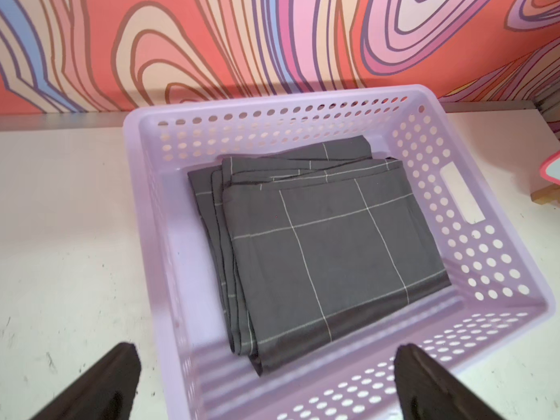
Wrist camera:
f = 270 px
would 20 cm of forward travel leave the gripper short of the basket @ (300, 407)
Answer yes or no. No
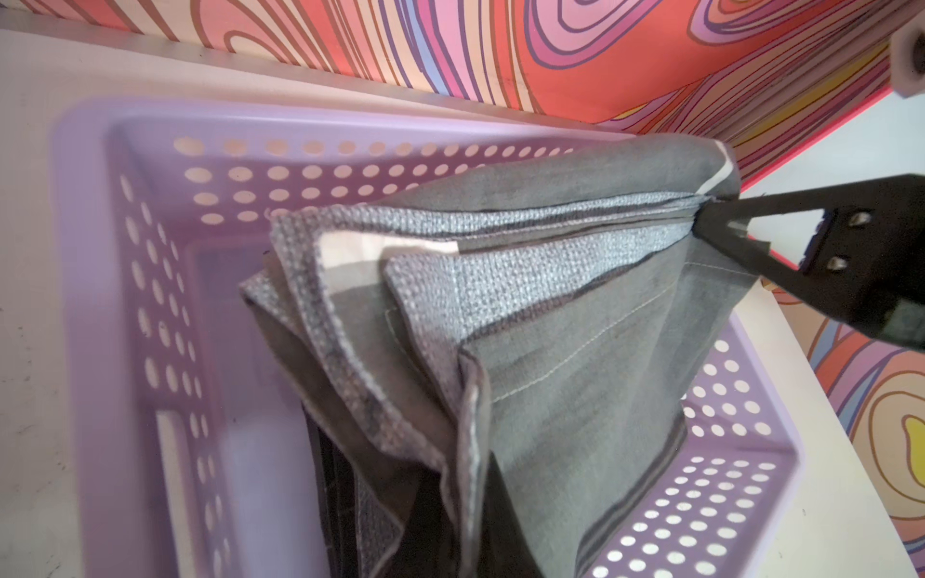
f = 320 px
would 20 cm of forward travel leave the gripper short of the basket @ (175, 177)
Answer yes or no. No
